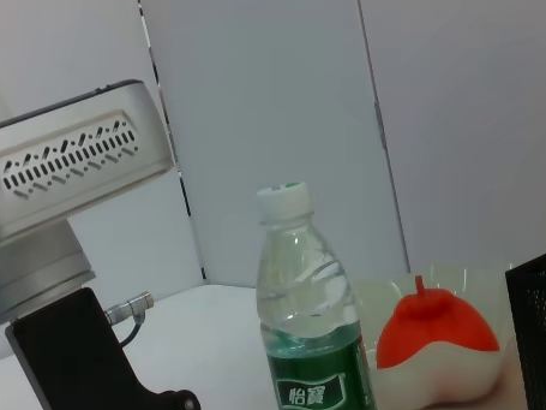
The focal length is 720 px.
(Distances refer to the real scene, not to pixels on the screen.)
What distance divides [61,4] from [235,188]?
323mm

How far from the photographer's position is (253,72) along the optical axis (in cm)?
85.4

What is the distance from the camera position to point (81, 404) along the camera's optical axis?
0.34m

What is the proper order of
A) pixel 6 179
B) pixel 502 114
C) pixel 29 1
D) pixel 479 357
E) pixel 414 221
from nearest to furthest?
pixel 6 179, pixel 479 357, pixel 502 114, pixel 414 221, pixel 29 1

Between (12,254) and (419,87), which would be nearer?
(12,254)

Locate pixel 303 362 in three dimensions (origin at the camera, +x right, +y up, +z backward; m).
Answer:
(0.017, -0.090, -0.415)

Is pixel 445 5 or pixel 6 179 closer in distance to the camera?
pixel 6 179

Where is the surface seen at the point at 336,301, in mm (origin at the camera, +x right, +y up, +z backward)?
(37, -56, -421)

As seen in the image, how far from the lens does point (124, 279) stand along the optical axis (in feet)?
3.24

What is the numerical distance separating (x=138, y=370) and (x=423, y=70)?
0.40 meters

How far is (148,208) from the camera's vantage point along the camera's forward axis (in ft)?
3.31

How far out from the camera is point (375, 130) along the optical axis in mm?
730

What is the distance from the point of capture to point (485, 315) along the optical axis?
23.53 inches

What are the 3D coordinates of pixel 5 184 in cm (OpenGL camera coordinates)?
(-11.6, 0.9, -31.5)

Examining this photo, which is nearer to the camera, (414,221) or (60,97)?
(414,221)

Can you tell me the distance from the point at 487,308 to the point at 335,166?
0.25 m

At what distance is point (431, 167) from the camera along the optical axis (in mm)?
688

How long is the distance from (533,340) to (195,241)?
0.70m

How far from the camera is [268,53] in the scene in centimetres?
82.4

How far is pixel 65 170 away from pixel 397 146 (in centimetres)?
44.6

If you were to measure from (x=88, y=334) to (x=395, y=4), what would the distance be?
0.46 metres

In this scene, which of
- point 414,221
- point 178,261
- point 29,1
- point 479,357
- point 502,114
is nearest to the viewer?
point 479,357

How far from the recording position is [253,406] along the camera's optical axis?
0.57 m
